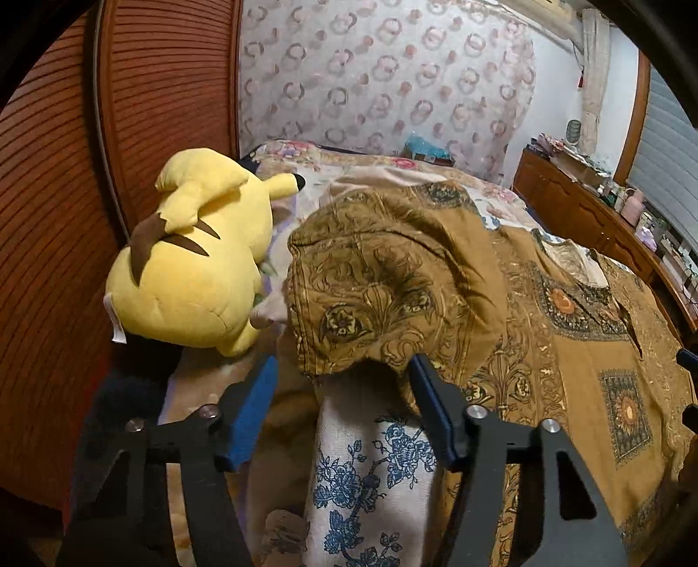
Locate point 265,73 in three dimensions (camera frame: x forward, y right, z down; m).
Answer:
(1.336, -0.522, -1.522)

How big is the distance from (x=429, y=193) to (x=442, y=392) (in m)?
0.20

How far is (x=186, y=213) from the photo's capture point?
31.2cm

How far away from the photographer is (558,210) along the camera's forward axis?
51.95 inches

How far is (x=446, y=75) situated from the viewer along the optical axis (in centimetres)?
129.4

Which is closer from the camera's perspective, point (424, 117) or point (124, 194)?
point (124, 194)

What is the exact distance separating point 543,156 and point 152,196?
2312 mm

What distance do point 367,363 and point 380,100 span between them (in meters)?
1.93

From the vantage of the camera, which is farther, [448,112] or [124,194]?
[448,112]

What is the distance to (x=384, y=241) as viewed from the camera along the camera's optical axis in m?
0.16

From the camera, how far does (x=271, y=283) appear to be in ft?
1.64

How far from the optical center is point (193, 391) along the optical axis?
340 millimetres

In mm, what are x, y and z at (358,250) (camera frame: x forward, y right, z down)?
(165, 10, -27)

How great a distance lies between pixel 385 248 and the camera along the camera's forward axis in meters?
0.16

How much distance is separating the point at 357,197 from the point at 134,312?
0.29 m

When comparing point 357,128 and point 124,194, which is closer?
point 124,194

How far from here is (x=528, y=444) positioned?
2.34 inches
